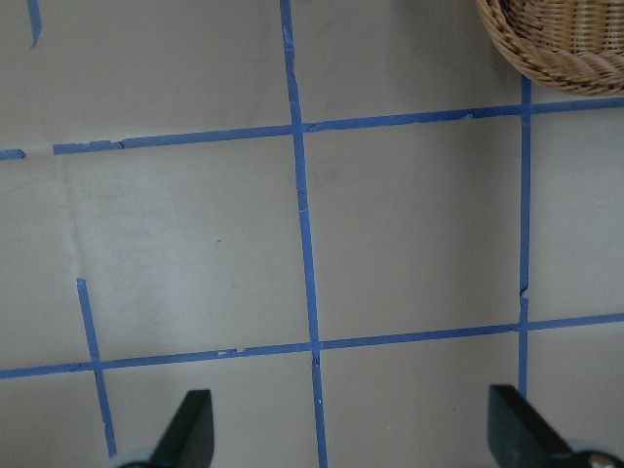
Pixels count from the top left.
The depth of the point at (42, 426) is 0.521 m.
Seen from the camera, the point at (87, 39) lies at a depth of 0.441 m.
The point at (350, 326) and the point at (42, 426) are 0.375 m apart.
